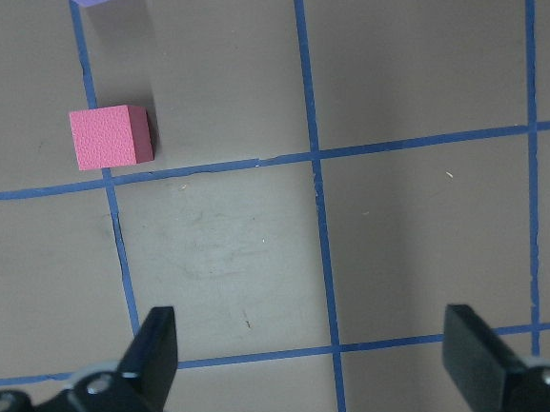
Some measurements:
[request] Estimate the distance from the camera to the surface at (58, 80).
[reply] Around 494 mm.
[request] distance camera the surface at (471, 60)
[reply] 478 mm or so.
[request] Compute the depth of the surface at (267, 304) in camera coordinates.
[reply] Looks like 538 mm.
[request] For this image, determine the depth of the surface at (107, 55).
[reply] Somewhere near 487 mm.
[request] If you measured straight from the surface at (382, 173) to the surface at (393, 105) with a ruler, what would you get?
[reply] About 76 mm, straight-line.
